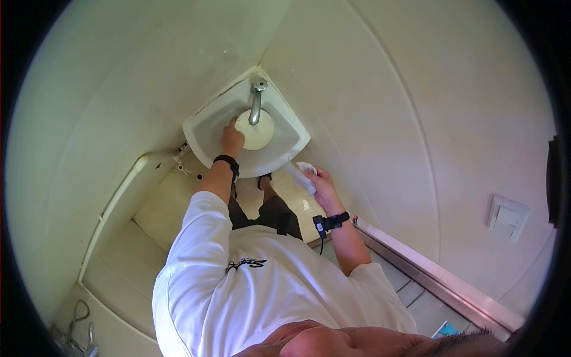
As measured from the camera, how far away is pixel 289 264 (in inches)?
12.50

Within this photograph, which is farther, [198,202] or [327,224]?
[327,224]

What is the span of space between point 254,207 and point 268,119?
81.8 cm

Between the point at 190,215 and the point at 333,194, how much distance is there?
1.219ft

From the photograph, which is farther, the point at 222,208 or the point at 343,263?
the point at 343,263

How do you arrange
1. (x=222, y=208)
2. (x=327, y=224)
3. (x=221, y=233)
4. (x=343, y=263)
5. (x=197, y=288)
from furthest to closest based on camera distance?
(x=327, y=224)
(x=343, y=263)
(x=222, y=208)
(x=221, y=233)
(x=197, y=288)

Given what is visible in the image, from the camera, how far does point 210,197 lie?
0.348 metres

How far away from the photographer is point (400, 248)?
42.09 inches

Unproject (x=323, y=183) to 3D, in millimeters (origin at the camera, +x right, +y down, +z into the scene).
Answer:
(117, 6, 514)

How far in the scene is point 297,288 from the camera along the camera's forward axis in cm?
25.8

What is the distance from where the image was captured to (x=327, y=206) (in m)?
0.509

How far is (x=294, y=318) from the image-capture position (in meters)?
0.187

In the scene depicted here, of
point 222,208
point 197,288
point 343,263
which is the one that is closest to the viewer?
point 197,288

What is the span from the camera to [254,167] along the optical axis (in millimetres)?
622

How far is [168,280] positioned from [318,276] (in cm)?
25.2

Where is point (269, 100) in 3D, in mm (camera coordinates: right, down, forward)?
(-42, -265, 556)

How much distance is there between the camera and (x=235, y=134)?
0.558 metres

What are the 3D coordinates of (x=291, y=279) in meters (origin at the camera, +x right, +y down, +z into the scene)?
(0.015, 0.164, 0.276)

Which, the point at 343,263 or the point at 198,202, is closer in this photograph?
the point at 198,202

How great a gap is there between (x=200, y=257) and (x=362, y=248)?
397 mm

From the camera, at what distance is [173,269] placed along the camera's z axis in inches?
7.71

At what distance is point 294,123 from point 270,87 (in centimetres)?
14.8

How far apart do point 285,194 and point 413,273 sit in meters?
1.085
